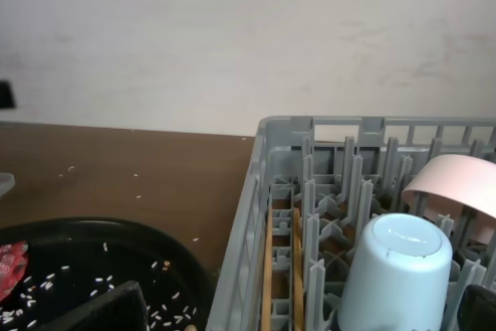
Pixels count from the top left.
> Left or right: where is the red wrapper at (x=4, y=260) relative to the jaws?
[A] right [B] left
B
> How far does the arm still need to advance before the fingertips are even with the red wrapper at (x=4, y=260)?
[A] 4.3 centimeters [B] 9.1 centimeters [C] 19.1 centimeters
C
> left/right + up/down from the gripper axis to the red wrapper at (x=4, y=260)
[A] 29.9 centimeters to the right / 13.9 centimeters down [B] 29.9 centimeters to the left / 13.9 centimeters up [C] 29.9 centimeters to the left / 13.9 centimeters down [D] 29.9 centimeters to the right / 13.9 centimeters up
C
